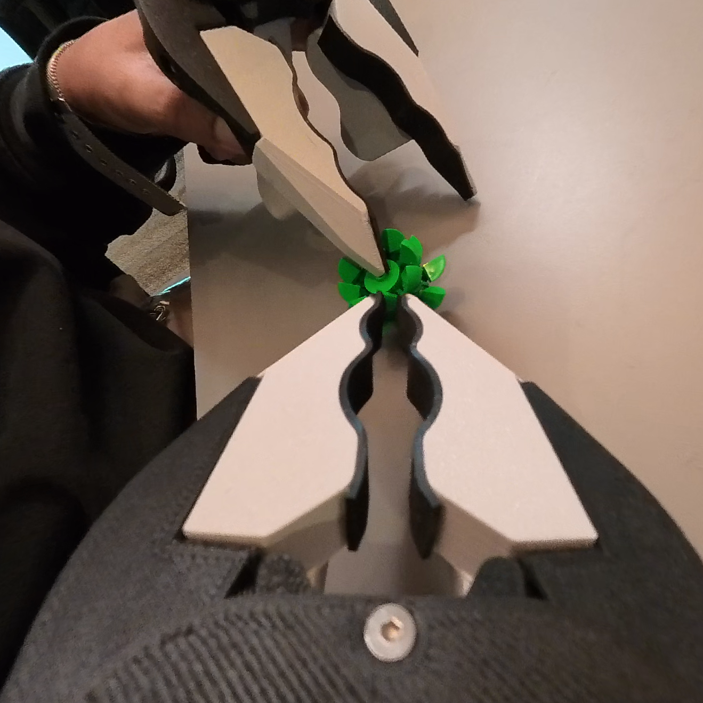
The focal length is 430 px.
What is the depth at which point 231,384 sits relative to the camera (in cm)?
24.1

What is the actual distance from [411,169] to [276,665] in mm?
232

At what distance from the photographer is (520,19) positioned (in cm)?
23.2

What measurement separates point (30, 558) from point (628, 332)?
25.6cm

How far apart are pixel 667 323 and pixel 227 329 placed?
0.219 m

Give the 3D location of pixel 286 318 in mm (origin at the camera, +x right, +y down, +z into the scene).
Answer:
(-34, -19, 239)

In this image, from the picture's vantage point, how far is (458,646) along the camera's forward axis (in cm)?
4.9

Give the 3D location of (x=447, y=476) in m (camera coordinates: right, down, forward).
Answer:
(0.017, 0.021, 0.073)

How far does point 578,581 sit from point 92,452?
225mm

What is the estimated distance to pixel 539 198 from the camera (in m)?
0.185

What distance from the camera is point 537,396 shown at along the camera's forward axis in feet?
0.288

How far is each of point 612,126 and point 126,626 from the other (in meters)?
0.232

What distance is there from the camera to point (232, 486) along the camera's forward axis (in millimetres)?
74

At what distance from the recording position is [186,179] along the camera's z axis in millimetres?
358

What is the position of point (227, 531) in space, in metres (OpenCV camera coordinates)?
(-0.018, 0.027, 0.068)

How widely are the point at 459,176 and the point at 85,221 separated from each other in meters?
0.270

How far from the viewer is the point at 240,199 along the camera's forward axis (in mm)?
307

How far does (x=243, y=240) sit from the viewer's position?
0.940ft
